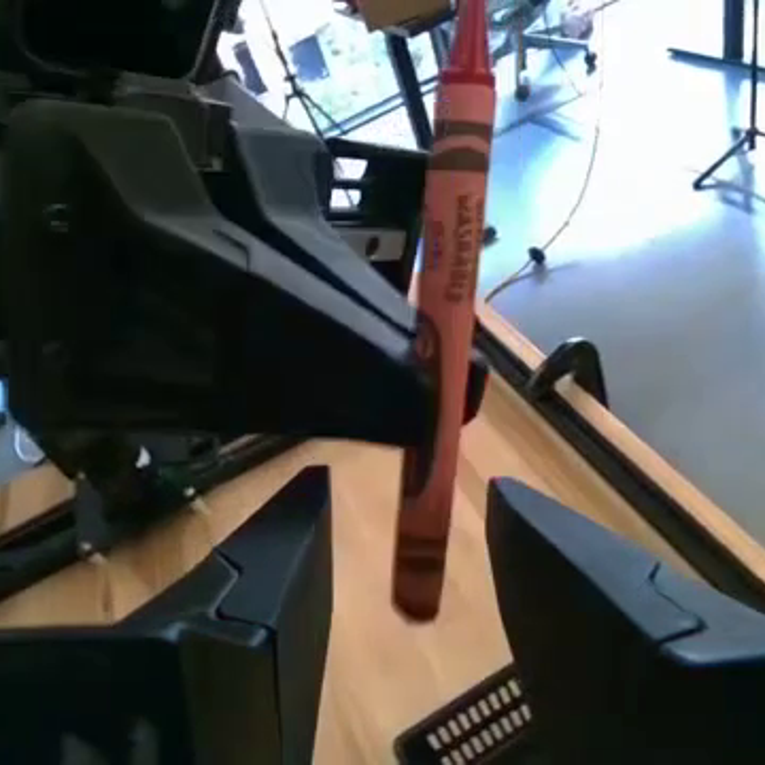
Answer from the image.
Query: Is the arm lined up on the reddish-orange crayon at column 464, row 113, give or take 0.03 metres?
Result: no
